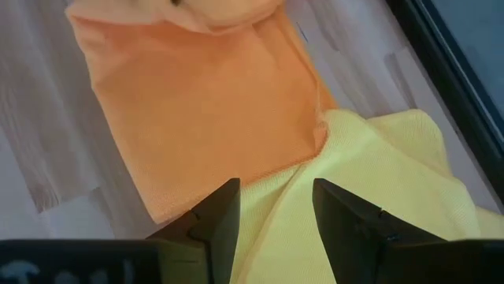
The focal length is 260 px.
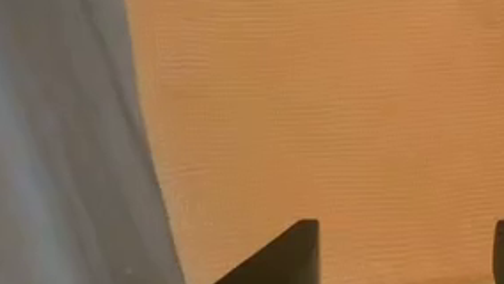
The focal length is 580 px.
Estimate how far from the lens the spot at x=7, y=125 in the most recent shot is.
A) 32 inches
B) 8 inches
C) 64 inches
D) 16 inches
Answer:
B)
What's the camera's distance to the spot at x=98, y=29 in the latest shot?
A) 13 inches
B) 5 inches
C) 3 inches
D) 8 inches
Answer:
D)
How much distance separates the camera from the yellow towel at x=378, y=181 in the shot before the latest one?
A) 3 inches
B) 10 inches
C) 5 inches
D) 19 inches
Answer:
B)
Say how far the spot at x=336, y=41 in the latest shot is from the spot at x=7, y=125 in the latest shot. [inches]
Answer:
4 inches
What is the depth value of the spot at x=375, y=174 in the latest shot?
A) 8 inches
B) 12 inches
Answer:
A)
